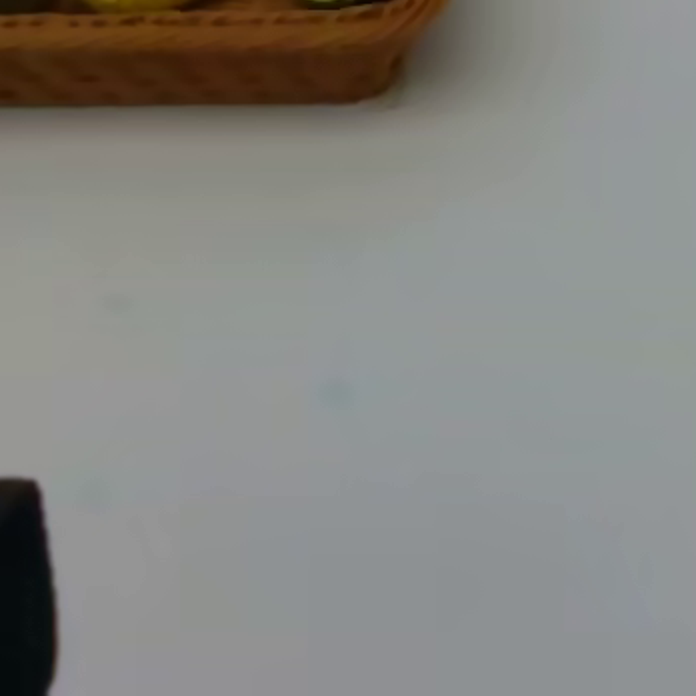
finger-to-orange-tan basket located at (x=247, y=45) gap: 37.8 cm
